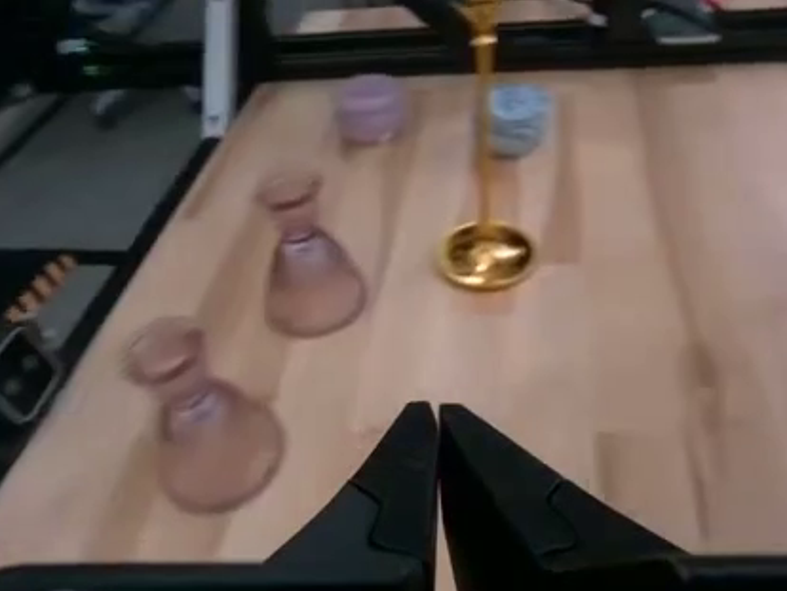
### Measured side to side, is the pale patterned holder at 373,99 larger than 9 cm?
no

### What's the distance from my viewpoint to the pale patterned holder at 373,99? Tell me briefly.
The depth is 51.0 cm.

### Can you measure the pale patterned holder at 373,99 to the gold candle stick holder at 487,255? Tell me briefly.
Straight line: 19.0 cm.

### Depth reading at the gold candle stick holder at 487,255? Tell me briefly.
The camera is 41.0 cm from the gold candle stick holder at 487,255.

